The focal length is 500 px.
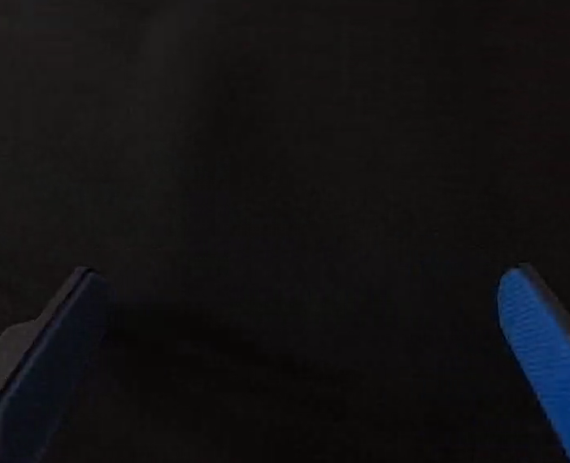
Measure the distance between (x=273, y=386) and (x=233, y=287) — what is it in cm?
2.7

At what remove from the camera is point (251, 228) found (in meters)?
0.132

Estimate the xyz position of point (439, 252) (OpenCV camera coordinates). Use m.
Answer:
(0.040, 0.006, 0.128)

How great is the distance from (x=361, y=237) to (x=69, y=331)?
75mm

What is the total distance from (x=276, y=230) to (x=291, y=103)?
0.041m

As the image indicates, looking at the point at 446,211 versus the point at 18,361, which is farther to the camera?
the point at 446,211

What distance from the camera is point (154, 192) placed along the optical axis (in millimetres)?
137

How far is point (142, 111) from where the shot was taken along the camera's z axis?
14.8 cm

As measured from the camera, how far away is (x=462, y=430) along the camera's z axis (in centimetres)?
11.2

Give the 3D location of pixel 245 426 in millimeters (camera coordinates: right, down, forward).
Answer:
(-10, 47, 114)

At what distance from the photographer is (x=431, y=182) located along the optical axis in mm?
136

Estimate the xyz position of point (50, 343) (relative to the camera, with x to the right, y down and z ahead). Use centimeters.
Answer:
(-4.4, 2.2, 8.6)

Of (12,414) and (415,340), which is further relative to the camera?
(415,340)

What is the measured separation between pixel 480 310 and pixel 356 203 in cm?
4.4

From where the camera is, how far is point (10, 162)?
144mm

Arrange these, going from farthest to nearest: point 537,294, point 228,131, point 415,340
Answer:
point 228,131 → point 415,340 → point 537,294

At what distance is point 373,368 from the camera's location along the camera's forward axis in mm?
119

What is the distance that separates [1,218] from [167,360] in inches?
2.67

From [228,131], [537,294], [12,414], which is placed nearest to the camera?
[12,414]

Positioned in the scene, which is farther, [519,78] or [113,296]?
[519,78]

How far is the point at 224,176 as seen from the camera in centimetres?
13.8

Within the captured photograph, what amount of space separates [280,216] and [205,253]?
0.022 m

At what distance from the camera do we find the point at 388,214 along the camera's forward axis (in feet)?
0.436
